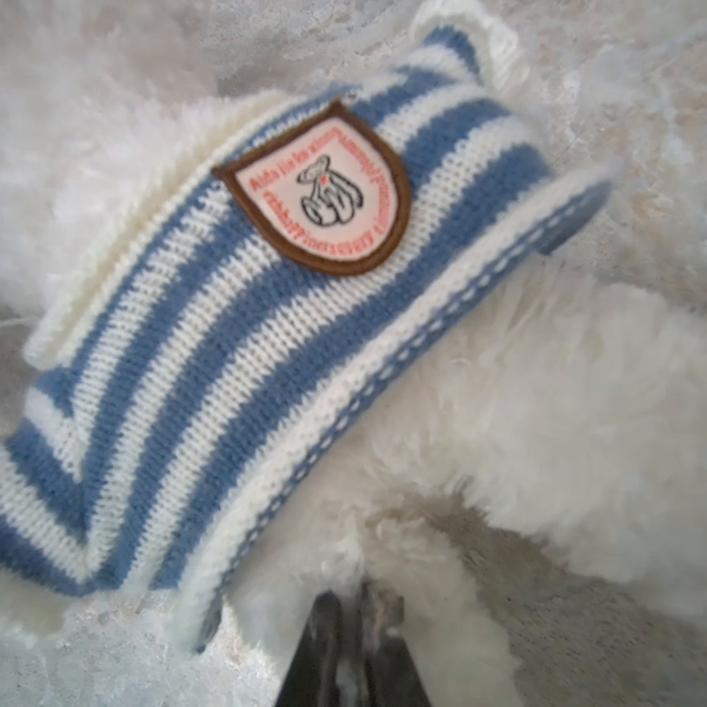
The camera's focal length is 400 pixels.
### The teddy bear — how far ahead of the fingertips along the approach axis?
1.0 cm

### I'm trying to aim at the teddy bear — tell me the sideways and up/down shift.
[A] left 0.3 cm / down 5.8 cm
[B] left 0.3 cm / up 5.8 cm
B

